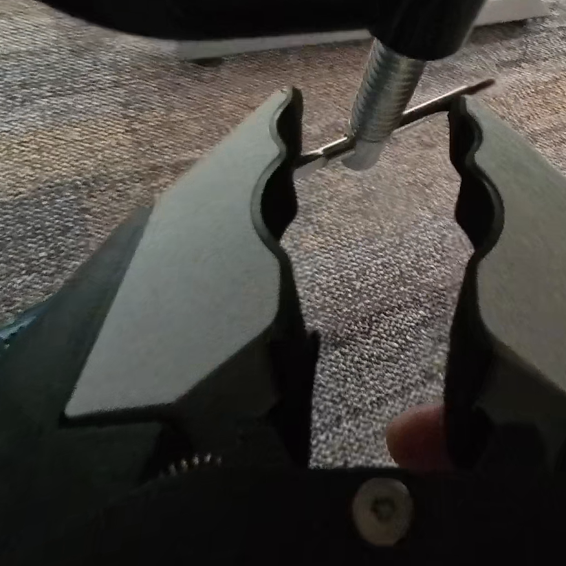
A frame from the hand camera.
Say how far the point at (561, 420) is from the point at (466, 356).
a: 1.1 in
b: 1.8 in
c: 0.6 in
c
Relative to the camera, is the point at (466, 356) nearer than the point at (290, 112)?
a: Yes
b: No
a
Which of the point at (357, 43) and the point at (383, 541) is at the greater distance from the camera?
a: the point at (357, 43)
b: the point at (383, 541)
a
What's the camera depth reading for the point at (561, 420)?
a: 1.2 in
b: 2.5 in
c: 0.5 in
b
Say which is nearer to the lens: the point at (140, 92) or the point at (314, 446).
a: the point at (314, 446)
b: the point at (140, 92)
a
